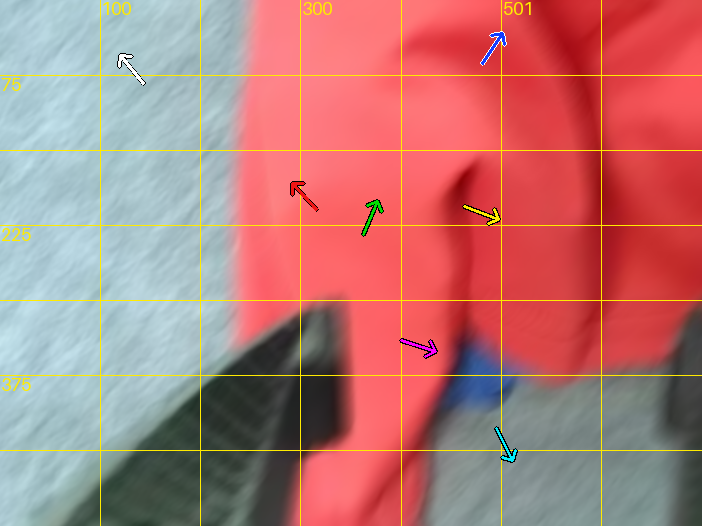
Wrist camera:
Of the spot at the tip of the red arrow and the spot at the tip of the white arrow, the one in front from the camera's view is the spot at the tip of the red arrow.
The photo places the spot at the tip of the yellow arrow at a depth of 224 millimeters.
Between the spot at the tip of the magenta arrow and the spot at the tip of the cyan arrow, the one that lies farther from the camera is the spot at the tip of the cyan arrow.
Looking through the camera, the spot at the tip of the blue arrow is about 217 millimeters away.
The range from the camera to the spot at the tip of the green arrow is 225 millimeters.
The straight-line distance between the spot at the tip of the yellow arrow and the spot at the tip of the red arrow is 55 millimeters.
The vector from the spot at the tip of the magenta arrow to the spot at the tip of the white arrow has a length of 174 millimeters.
